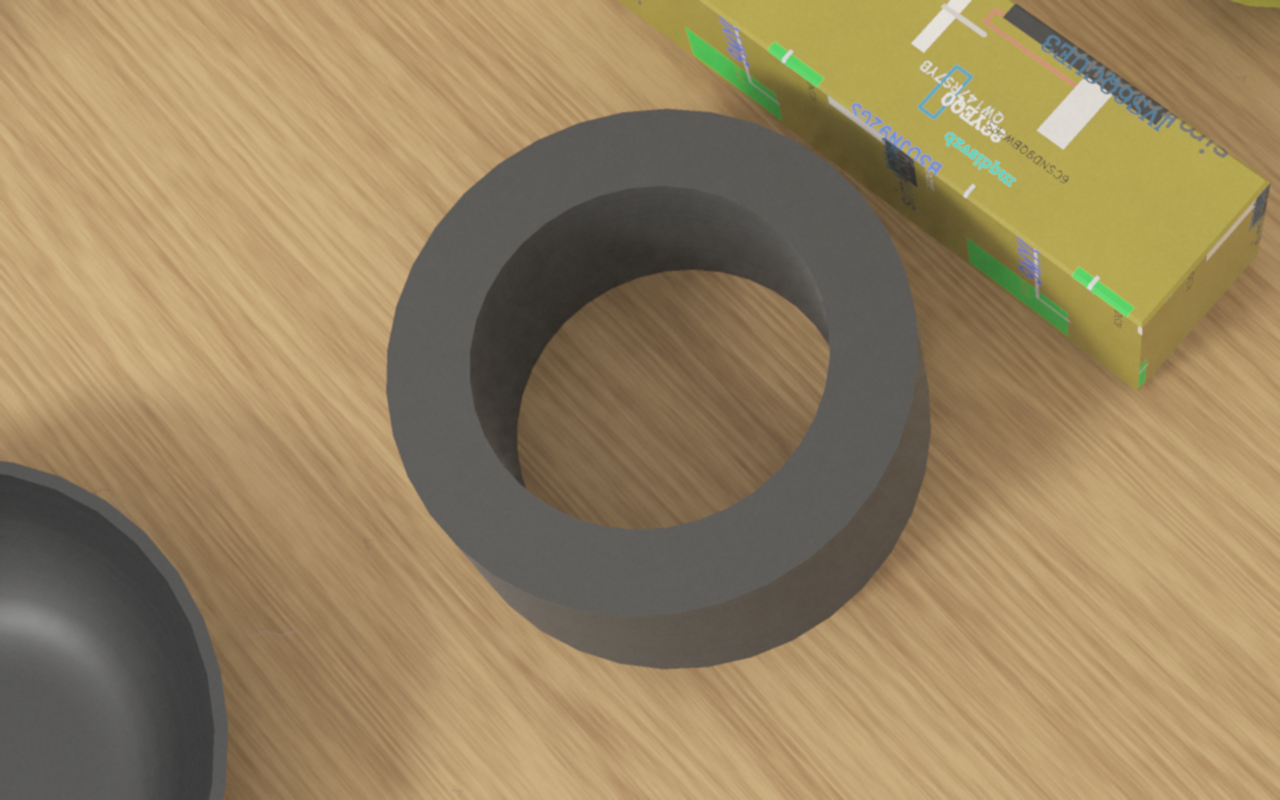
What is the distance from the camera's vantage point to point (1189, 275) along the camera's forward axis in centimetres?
51.3

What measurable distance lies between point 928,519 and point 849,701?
44mm

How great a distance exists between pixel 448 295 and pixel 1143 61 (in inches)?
6.77

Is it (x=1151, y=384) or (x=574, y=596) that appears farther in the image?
(x=1151, y=384)

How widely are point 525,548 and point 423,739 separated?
0.065 m

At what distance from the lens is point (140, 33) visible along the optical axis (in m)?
0.621

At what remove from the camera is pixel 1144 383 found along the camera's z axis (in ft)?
1.797

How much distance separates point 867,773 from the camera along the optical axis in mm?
531

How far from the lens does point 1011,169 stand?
0.526 metres

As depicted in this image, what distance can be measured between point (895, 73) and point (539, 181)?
3.16 inches

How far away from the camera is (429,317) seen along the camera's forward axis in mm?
530

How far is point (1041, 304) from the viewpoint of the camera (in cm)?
54.8

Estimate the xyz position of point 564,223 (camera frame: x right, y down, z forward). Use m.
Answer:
(-0.016, -0.038, 0.537)

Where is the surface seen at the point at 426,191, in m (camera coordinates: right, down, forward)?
(-0.051, -0.050, 0.593)

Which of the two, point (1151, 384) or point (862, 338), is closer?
point (862, 338)

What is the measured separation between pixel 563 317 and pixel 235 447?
8.2cm

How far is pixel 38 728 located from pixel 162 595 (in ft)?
0.162

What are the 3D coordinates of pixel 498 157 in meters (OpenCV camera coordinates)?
(-0.034, -0.058, 0.593)

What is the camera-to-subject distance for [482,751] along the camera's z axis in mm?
547

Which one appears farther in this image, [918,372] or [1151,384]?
[1151,384]

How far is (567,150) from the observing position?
21.15 inches
